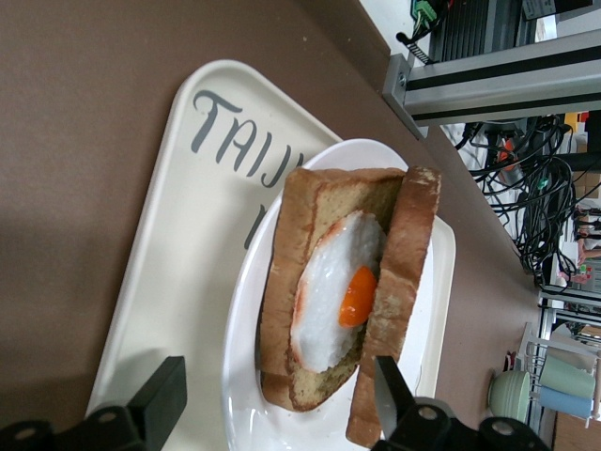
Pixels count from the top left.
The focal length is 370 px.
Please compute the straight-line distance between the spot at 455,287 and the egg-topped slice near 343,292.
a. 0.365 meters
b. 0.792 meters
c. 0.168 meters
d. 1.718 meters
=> a.
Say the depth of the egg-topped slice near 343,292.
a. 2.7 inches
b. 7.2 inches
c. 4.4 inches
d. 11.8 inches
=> b.
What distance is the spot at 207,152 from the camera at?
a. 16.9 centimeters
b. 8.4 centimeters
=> a.
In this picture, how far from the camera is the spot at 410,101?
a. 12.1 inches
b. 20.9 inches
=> a.
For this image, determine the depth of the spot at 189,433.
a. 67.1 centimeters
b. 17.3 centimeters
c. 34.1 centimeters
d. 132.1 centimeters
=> b.
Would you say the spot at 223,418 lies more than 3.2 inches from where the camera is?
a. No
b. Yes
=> b.
